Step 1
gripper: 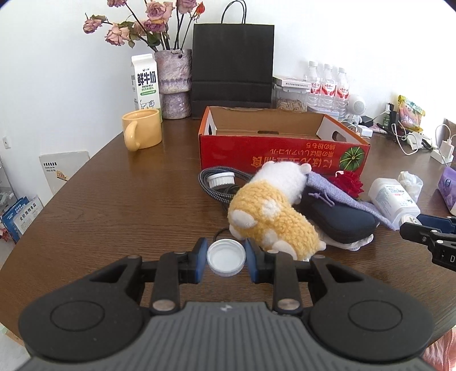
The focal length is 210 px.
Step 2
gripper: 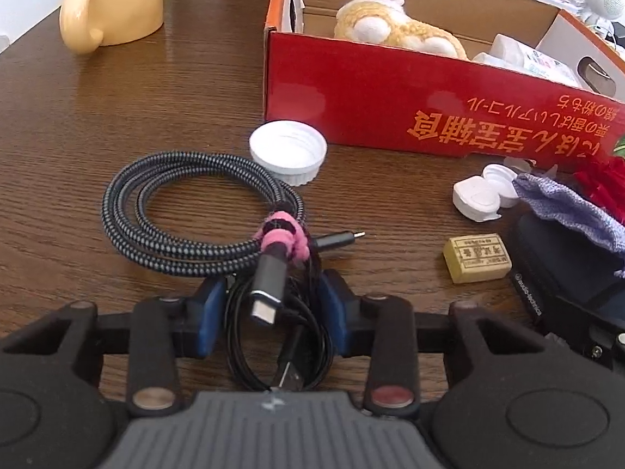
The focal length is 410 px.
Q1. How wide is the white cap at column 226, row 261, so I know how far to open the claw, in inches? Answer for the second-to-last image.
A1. 0.9 inches

